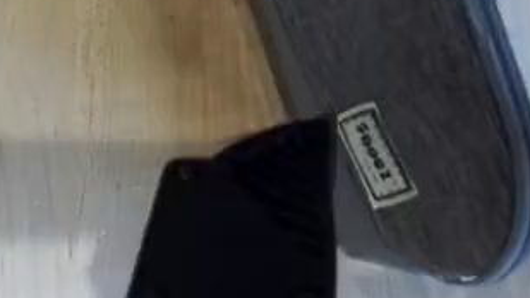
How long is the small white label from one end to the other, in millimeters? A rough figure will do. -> 38 mm
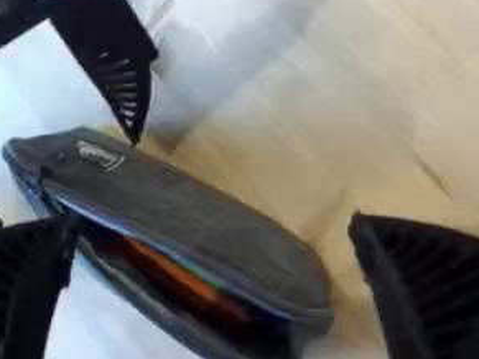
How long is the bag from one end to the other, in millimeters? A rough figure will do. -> 235 mm
